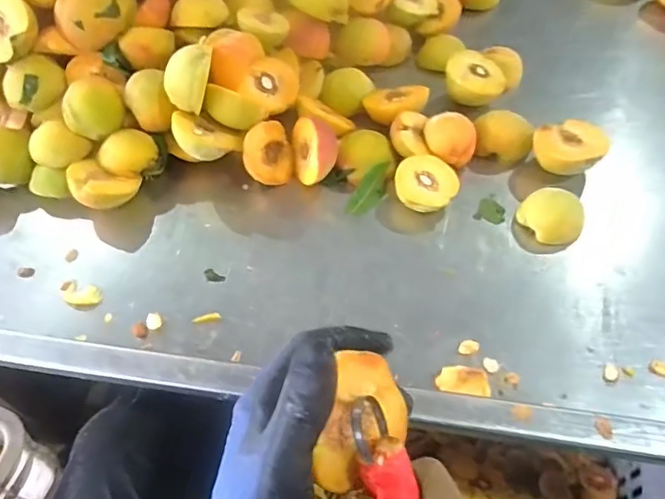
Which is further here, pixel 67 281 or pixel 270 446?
pixel 67 281

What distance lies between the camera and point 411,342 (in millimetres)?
430

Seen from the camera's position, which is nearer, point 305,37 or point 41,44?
point 41,44

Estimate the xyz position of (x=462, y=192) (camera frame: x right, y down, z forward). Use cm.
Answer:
(12.2, -5.4, 52.3)

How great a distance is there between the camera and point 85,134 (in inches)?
19.93

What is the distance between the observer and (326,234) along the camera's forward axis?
1.631 feet

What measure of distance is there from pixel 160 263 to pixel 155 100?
0.16 metres

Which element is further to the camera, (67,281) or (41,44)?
(41,44)

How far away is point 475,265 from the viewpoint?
0.48 meters

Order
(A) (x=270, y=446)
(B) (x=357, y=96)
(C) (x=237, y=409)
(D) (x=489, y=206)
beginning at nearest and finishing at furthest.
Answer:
(A) (x=270, y=446) → (C) (x=237, y=409) → (D) (x=489, y=206) → (B) (x=357, y=96)

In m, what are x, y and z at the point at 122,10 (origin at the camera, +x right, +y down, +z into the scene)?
(-0.212, -0.240, 0.531)

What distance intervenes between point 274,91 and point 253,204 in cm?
11.6

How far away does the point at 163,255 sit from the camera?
48.7 centimetres

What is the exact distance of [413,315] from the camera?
44.7 centimetres

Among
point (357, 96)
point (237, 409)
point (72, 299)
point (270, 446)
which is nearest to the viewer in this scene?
point (270, 446)

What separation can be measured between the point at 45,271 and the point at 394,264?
0.32m

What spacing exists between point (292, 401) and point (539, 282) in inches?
11.62

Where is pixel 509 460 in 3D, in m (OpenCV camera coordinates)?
(0.192, 0.230, 0.608)

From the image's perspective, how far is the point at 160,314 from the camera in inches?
17.62

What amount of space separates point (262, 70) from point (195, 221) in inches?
6.47

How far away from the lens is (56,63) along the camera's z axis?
53.1 cm

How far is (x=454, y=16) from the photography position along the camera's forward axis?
2.138ft

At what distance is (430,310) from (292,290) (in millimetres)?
116
